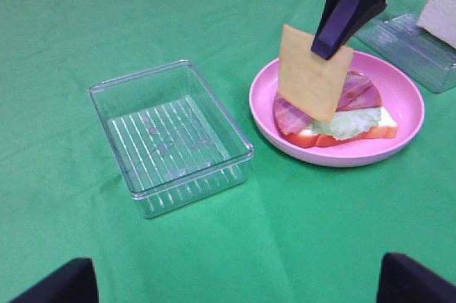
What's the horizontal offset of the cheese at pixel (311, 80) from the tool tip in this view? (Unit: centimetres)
8.6 centimetres to the right
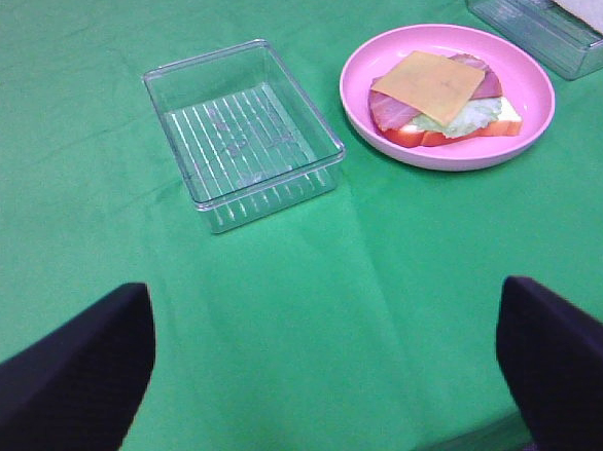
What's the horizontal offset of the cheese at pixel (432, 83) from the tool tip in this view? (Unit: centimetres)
11.4 centimetres to the right
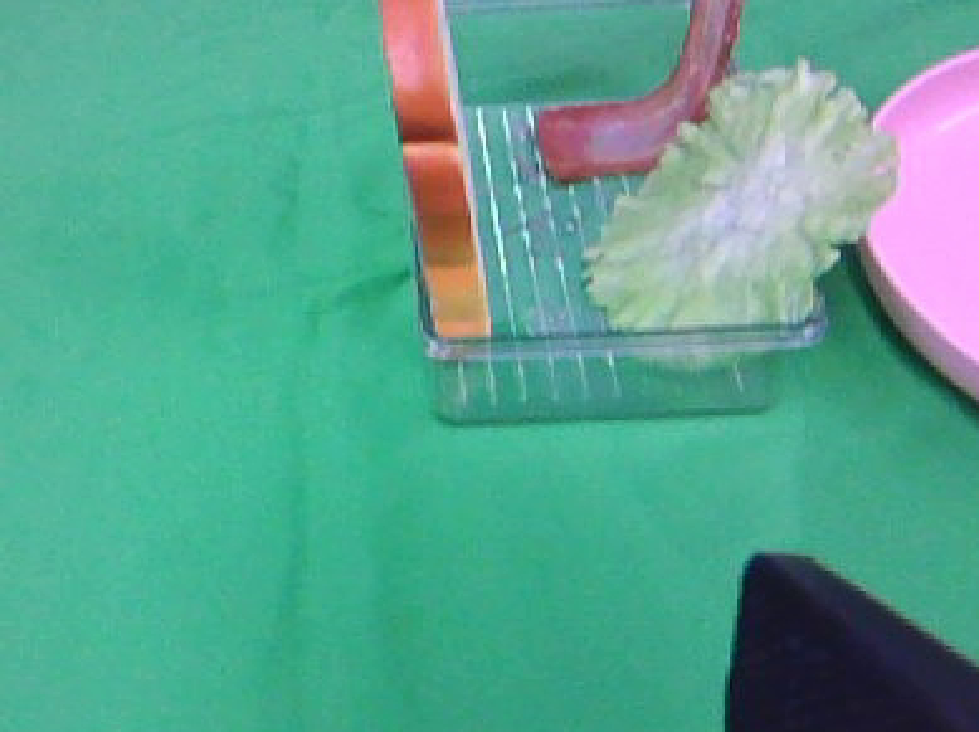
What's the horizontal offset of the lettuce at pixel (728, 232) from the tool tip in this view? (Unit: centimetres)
15.3 centimetres to the right
